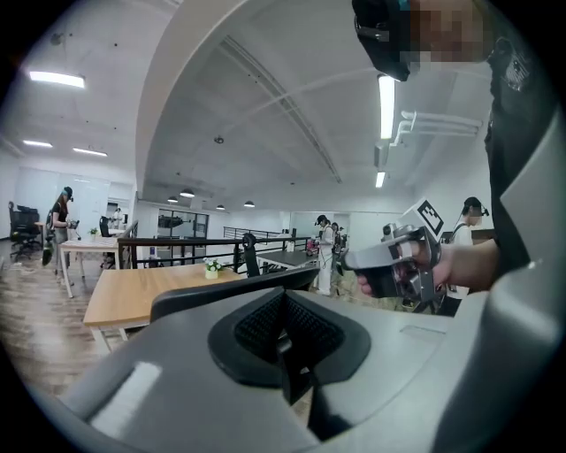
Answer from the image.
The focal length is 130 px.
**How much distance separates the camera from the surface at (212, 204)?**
Close to 630 centimeters.

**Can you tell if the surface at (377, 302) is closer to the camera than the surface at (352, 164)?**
yes

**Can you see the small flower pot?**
yes

